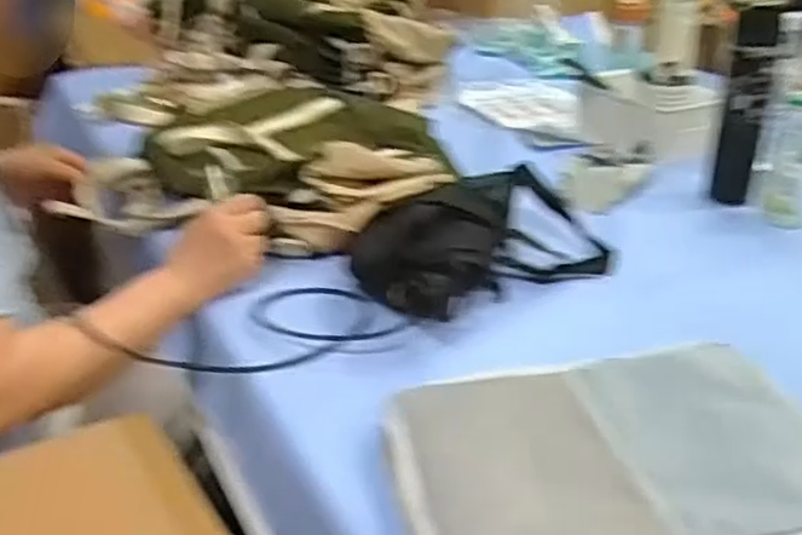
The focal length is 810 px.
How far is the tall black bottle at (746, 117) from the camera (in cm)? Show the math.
Edges: (763, 4), (728, 206)
True size ≈ 27.3 cm
Size in the image = sqrt((763 - 728)^2 + (206 - 4)^2) = 205 px
Depth = focal length * true size / size in the image = 810 * 27.3 / 205 = 107.9 cm
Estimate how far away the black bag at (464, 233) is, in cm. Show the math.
Edges: (357, 283), (577, 218)
True size ≈ 24.4 cm
Size in the image = sqrt((577 - 357)^2 + (283 - 218)^2) = 229 px
Depth = focal length * true size / size in the image = 810 * 24.4 / 229 = 86.3 cm
